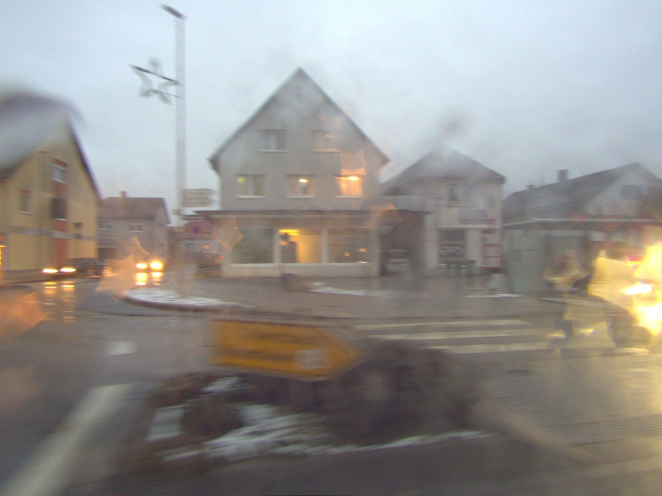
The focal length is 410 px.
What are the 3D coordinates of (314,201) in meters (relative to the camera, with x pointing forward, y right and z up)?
(25.49, -1.07, 2.81)

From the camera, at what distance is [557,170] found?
36852 millimetres

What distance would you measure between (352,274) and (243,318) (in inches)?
686

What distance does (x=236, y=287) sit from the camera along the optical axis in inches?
546

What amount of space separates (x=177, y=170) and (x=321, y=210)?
1324 cm

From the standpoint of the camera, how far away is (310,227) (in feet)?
84.2

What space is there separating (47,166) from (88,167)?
5763 millimetres

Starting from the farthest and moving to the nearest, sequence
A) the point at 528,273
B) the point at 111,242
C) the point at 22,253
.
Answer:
the point at 111,242, the point at 22,253, the point at 528,273

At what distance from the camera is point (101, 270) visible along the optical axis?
76.4 feet

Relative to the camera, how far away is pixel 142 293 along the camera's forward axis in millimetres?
11943

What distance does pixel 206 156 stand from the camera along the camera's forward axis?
11740mm

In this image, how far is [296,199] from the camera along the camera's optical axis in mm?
25415

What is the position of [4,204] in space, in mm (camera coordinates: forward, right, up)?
(24023, -20039, 2576)

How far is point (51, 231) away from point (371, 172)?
23.5 m

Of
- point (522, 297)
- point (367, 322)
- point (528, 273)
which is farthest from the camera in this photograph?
point (528, 273)

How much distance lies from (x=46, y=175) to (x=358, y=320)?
29.5 meters

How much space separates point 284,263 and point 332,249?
3.19m

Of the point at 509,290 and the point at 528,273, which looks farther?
the point at 528,273

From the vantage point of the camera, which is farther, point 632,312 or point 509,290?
point 509,290

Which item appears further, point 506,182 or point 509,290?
point 506,182

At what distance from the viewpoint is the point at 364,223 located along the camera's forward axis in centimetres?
2606

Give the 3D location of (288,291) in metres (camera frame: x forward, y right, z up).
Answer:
(13.08, -1.38, -1.35)

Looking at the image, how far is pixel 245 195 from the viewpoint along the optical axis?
25.1 metres
